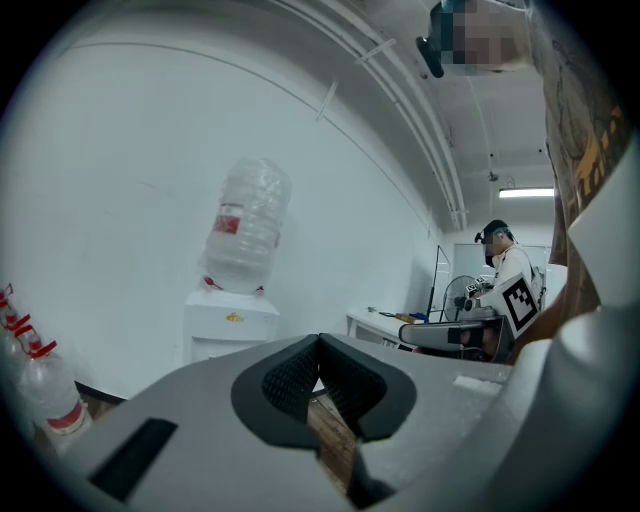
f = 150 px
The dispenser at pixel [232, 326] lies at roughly 40.0 cm from the camera.
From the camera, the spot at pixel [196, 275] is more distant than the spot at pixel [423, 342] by 40.7 cm.
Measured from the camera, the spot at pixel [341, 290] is 108.3 cm away.
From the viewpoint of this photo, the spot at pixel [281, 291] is 81.0 cm away.
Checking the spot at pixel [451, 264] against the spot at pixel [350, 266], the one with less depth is the spot at pixel [350, 266].
